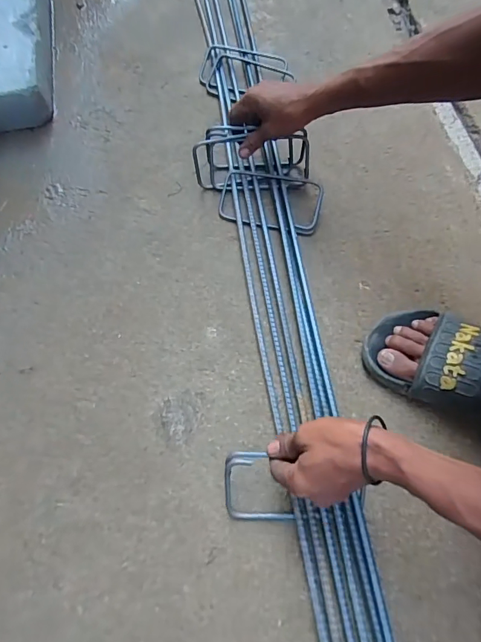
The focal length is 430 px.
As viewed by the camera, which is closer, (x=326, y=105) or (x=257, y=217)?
(x=326, y=105)

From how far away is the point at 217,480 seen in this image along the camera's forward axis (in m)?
0.494

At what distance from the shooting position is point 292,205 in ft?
1.972

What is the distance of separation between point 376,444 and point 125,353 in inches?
12.39

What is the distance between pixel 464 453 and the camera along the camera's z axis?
494 millimetres

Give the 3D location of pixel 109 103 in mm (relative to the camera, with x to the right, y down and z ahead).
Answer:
(-219, -365, 676)

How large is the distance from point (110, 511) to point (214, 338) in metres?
0.218

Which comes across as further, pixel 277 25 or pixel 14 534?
pixel 277 25

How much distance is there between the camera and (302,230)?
1.920 ft

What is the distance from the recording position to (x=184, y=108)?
671 millimetres

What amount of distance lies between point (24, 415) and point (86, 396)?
7.4 centimetres

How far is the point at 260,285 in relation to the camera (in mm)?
564

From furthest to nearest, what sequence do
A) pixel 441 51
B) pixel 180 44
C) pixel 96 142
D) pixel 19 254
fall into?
pixel 180 44
pixel 96 142
pixel 19 254
pixel 441 51

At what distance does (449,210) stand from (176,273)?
39.5 cm

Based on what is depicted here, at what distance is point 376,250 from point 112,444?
415 millimetres

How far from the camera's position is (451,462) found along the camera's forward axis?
34.8cm

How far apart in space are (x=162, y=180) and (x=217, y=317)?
237 mm

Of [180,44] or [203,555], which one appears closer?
[203,555]

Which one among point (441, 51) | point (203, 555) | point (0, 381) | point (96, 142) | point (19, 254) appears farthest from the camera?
point (96, 142)

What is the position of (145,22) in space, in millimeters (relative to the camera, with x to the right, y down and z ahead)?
(-181, -568, 752)

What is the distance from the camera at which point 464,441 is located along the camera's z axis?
1.630 ft

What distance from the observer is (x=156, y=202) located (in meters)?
0.613

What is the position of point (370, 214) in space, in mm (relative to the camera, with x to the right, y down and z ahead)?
(185, -154, 597)
